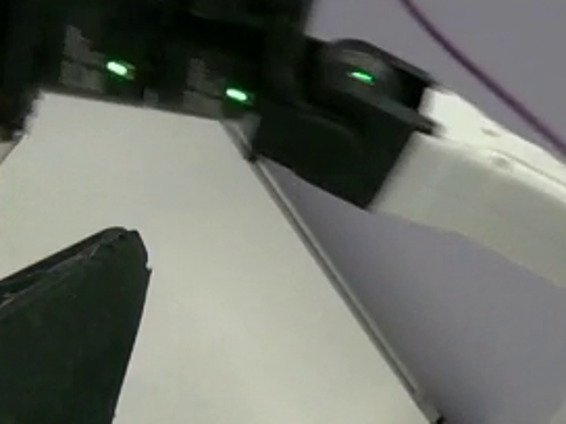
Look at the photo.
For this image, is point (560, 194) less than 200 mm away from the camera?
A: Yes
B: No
B
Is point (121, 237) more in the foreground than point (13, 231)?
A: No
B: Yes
B
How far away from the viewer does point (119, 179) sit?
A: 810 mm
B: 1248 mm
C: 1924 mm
A
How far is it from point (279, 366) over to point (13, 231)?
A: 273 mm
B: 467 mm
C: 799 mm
A
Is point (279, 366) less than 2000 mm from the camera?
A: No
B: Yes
B
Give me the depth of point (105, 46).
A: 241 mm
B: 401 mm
B
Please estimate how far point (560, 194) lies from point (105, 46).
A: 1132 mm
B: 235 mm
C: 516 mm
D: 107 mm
B
